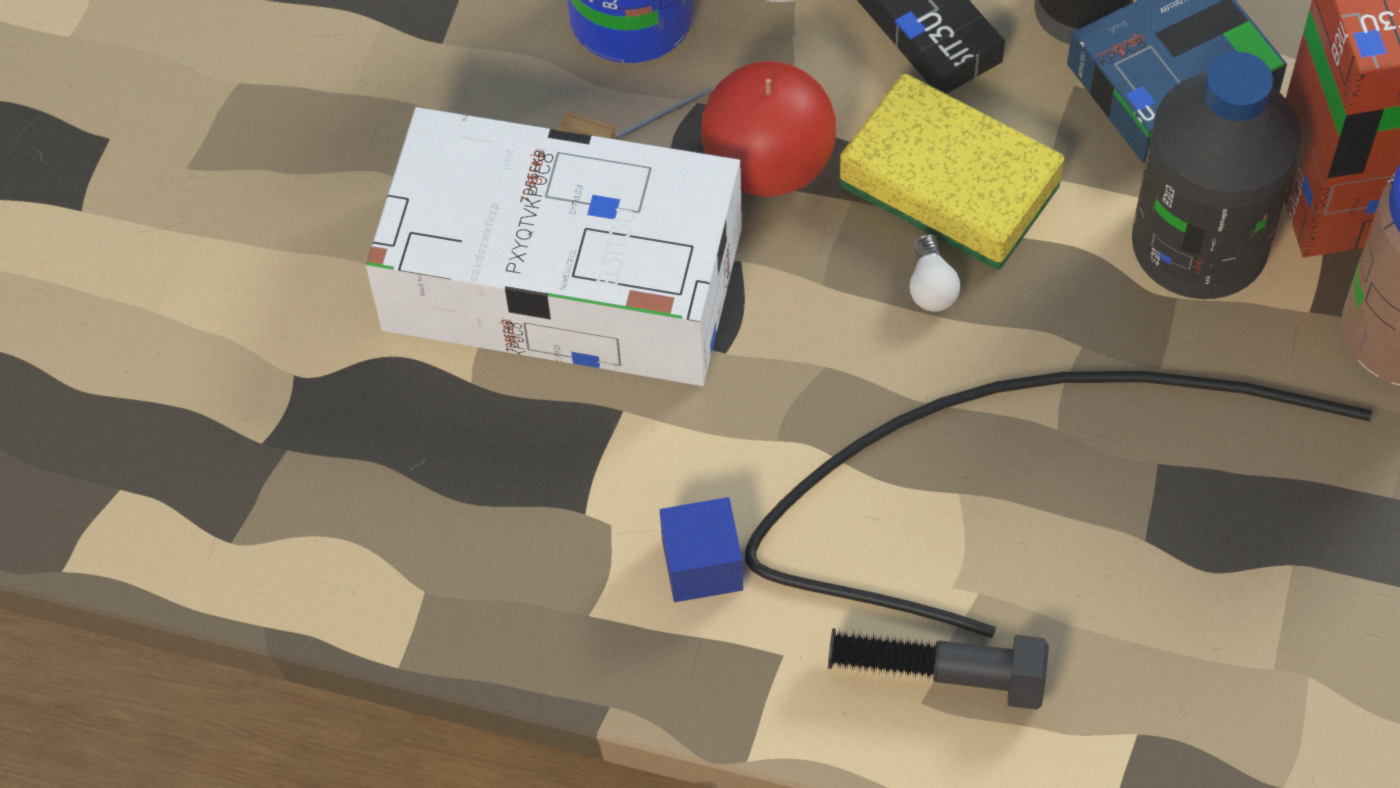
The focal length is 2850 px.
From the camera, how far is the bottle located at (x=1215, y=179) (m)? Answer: 1.33
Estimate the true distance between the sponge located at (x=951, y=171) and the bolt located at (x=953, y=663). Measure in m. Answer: 0.27
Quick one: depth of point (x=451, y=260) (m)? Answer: 1.36
